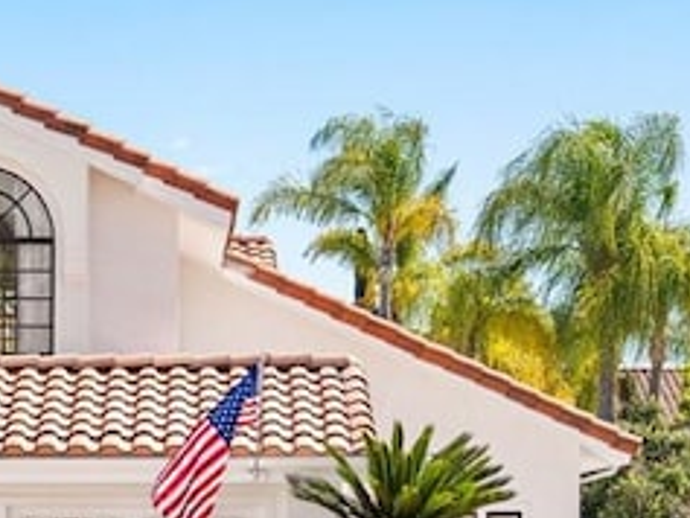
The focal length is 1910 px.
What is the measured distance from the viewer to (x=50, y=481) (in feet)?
57.9

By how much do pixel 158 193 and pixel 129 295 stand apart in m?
1.23

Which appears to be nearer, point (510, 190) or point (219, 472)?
point (219, 472)

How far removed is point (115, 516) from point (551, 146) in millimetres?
23590

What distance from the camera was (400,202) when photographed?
141 feet

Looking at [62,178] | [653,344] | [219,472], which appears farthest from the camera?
[653,344]

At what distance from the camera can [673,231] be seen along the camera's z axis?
40024 mm

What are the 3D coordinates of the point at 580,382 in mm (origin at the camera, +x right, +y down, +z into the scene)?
(5119, 2709, 42258)

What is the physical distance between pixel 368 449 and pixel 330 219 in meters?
26.0

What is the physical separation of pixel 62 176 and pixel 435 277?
79.7 feet

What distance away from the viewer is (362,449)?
17.8m

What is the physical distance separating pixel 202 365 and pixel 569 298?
69.3ft

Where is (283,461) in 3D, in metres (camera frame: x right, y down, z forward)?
(-0.57, 1.88, 17.67)

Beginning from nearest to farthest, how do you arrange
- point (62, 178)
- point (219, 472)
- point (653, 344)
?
1. point (219, 472)
2. point (62, 178)
3. point (653, 344)

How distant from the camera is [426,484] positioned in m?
16.9

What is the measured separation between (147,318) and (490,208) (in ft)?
68.8

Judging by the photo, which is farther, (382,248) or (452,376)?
(382,248)

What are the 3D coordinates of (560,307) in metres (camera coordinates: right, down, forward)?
(4.43, 1.00, 40.07)

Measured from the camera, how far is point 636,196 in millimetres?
39778

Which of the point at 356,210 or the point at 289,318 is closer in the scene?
the point at 289,318

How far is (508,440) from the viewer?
22.3m

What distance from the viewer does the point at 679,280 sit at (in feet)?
129

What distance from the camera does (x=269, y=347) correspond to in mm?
21827
